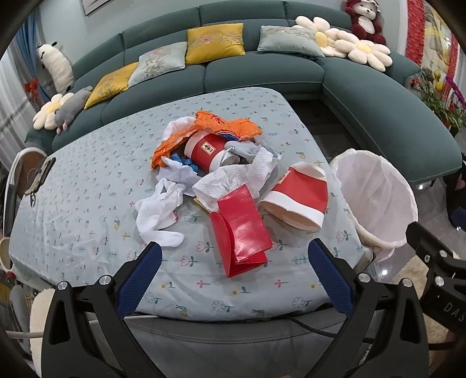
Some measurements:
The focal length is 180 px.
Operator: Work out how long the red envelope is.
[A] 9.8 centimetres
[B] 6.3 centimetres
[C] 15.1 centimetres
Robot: [A] 9.8 centimetres
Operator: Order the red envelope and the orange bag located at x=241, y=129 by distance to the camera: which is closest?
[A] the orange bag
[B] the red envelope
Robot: [B] the red envelope
